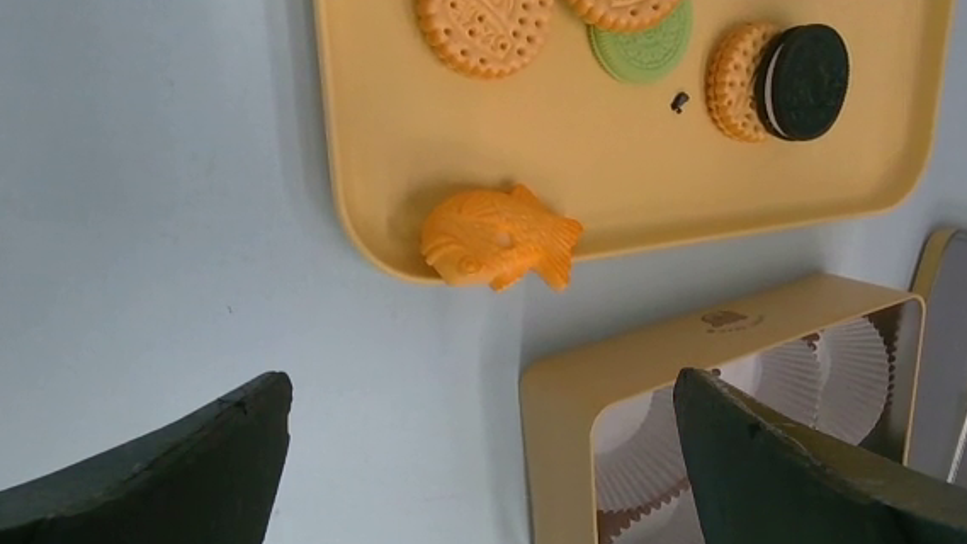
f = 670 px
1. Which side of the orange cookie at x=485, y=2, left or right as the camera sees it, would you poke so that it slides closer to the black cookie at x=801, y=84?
Left.
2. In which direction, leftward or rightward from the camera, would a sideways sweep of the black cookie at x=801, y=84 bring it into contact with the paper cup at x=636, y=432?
Leftward.
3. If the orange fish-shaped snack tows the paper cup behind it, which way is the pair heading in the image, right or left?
Left.
